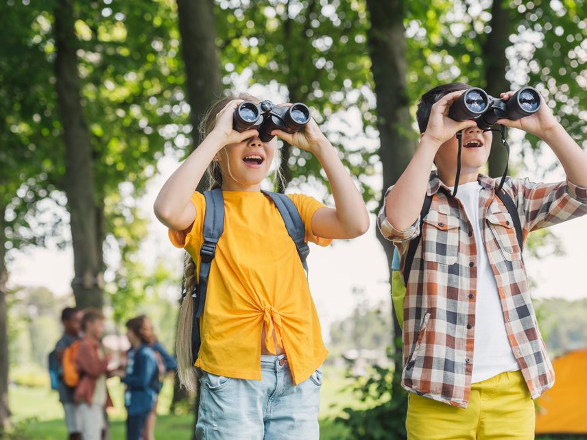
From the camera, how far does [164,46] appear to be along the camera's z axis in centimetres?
1387

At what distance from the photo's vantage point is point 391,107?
8.35 meters

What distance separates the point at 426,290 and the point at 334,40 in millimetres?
11037

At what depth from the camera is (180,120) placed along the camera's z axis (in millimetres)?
14927

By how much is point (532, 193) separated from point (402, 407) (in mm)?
3706

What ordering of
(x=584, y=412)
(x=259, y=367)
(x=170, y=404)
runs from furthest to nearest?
(x=170, y=404)
(x=584, y=412)
(x=259, y=367)

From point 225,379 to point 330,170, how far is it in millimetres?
916

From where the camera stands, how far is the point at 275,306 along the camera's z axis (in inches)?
123

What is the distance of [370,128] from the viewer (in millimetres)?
14286

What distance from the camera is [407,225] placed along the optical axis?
3080 mm

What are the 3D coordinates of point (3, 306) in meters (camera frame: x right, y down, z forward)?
(-5.00, 1.50, 13.71)

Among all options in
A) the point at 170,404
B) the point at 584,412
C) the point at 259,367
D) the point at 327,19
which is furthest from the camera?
the point at 170,404

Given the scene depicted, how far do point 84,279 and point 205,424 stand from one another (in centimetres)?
854

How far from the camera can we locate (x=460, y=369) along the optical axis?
3.05m

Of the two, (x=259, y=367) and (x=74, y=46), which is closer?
(x=259, y=367)

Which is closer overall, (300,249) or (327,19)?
(300,249)

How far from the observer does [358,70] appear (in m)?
14.1

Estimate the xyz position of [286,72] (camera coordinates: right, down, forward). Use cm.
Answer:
(-11, -259, 1404)

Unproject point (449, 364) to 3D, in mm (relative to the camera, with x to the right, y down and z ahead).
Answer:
(599, 557, 3066)

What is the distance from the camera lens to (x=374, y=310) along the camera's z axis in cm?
799

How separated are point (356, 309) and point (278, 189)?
21.4 ft

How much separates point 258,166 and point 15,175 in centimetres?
1211

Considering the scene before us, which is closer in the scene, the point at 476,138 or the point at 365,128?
the point at 476,138
